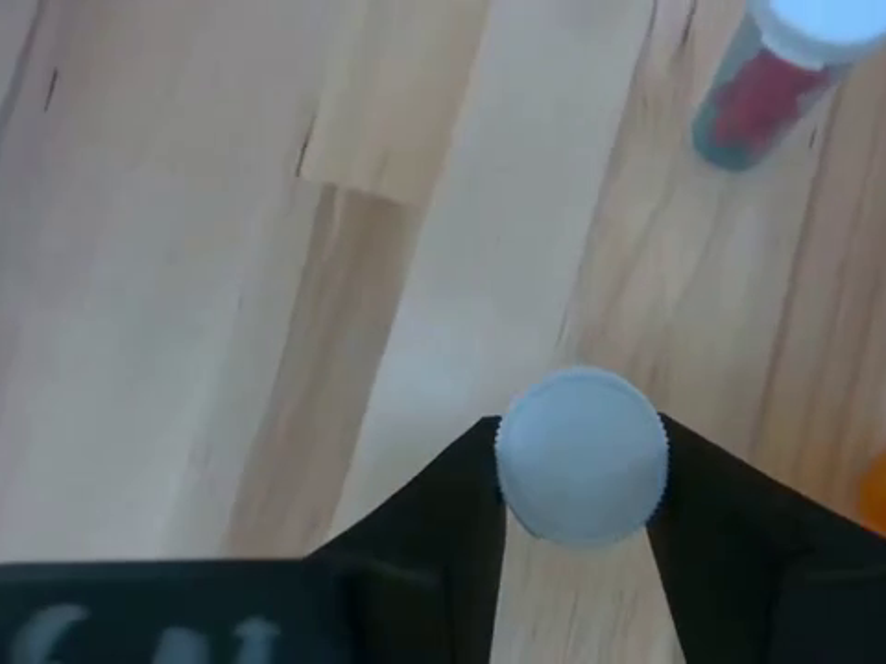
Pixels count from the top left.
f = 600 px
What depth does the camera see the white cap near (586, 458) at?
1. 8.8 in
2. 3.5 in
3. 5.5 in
2. 3.5 in
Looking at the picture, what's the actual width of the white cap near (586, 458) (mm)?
25 mm.
